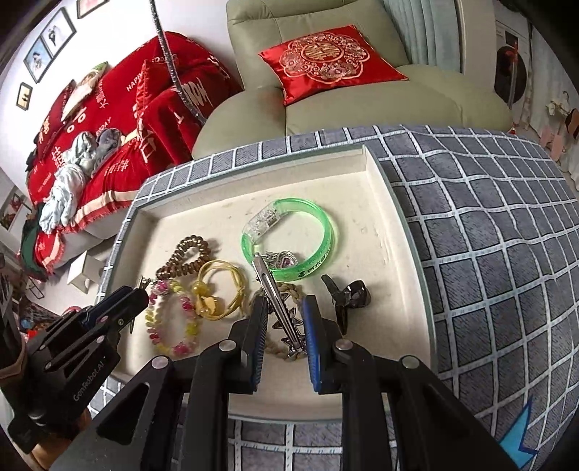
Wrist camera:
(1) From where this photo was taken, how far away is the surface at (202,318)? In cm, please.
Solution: About 17.3 cm from the camera.
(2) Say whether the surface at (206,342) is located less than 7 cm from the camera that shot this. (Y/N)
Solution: N
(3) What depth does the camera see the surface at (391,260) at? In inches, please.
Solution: 6.1 in from the camera.
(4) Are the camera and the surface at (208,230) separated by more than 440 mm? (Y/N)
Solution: N
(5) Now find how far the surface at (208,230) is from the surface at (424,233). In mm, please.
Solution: roughly 208 mm
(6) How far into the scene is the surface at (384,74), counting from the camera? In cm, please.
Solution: The surface at (384,74) sits about 48.2 cm away.
